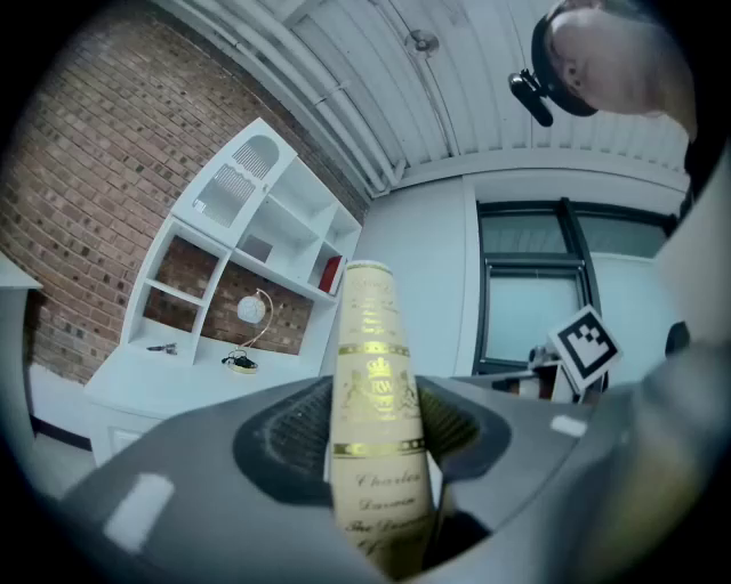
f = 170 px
The camera is separated from pixel (258, 397) by 6.7 centimetres.
The depth of pixel (456, 311) is 103.0 centimetres.
Weighing pixel (408, 422) against pixel (426, 300) for camera distance, the nearer is pixel (408, 422).
Along the camera's viewing axis, pixel (275, 307) is 108.0 centimetres out.
